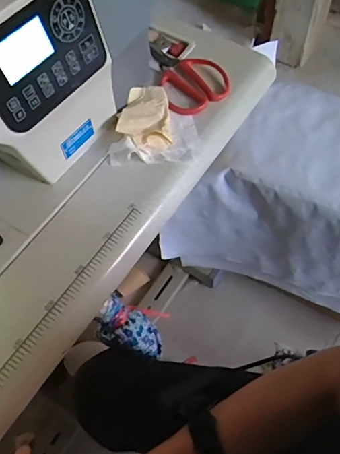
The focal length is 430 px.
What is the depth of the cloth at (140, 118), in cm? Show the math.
Opposite edges: (145, 86), (145, 150)
True size ≈ 8.9 cm
Apparent size = 150 - 86 = 64 px
Depth = focal length × true size / apparent size = 430 × 8.9 / 64 = 59.8 cm
